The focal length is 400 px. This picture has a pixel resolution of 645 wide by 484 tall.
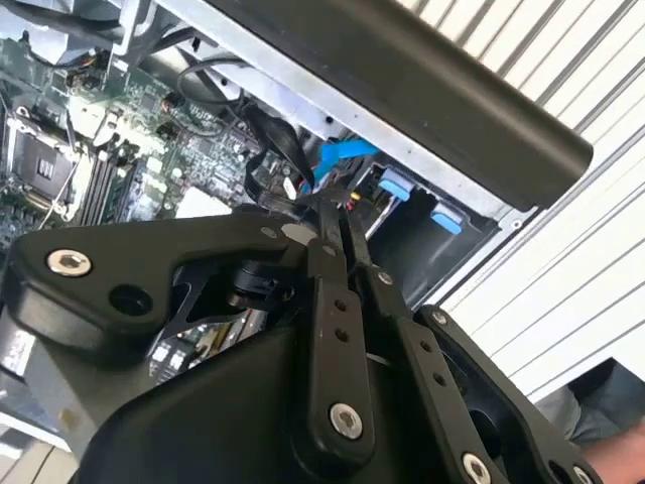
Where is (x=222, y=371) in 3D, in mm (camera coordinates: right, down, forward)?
(-18, 24, 72)

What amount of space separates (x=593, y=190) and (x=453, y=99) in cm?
24.3

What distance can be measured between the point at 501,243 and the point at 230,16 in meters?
0.157

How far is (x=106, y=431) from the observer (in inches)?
2.18

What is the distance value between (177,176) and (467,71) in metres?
0.279

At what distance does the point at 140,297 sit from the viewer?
7.4cm

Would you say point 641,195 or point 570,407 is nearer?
point 641,195

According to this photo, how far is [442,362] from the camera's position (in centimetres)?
9.2

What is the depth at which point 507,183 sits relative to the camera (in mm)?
173

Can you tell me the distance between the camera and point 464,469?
0.065m

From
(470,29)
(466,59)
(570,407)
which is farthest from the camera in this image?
(570,407)

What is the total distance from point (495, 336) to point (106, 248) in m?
0.434

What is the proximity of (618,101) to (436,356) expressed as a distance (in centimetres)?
30.7

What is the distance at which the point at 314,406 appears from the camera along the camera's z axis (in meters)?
0.065

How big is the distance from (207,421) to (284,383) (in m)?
0.018

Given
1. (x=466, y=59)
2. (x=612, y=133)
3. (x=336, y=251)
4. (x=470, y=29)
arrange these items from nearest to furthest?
(x=336, y=251), (x=466, y=59), (x=470, y=29), (x=612, y=133)

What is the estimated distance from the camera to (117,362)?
6.9cm

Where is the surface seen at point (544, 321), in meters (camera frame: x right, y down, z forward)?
(0.230, 0.083, 0.408)

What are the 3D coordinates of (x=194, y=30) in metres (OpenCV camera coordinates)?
(-0.070, -0.115, 0.217)

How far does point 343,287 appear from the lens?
0.336ft

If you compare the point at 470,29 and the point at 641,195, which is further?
the point at 641,195

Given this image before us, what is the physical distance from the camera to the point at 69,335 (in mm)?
65

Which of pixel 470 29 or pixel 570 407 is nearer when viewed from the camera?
pixel 470 29
